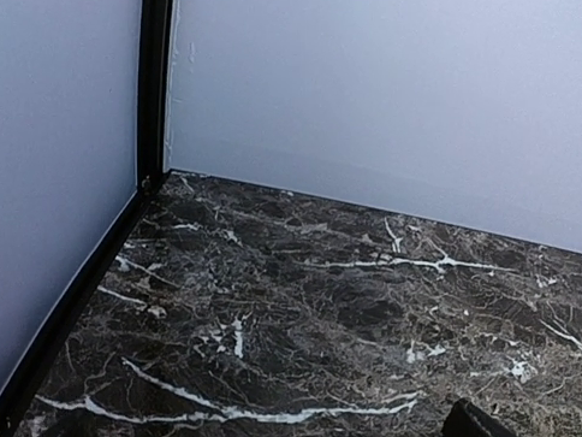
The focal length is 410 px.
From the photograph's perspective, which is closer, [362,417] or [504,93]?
[362,417]

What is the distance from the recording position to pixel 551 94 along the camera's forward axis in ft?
1.512

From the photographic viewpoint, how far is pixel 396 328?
14.25 inches

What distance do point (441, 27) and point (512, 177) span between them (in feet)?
0.768

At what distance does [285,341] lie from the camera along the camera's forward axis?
0.327m

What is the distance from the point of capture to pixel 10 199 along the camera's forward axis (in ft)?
0.841

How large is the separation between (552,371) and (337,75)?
0.409 m

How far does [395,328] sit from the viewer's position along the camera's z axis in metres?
0.362

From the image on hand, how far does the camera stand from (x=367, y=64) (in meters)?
0.468

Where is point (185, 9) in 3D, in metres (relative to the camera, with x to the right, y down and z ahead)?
(-0.125, -0.254, 0.445)

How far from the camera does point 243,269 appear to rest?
0.391 m

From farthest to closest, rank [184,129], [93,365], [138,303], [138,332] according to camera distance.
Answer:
[184,129] → [138,303] → [138,332] → [93,365]

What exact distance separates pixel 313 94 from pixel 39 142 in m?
0.324

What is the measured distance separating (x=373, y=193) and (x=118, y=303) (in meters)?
0.365

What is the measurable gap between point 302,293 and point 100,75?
0.960 ft

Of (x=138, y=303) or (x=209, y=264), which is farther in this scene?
(x=209, y=264)

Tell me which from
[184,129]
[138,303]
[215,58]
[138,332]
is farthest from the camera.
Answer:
[184,129]

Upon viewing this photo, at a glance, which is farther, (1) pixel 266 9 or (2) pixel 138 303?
(1) pixel 266 9

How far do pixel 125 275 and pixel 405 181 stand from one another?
376 millimetres

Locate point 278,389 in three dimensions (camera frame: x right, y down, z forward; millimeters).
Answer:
(-8, 126, 287)

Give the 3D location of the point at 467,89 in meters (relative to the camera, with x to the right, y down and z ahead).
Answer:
(0.224, -0.160, 0.472)

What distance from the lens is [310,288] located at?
38.7 centimetres

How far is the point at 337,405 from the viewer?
28.3 centimetres
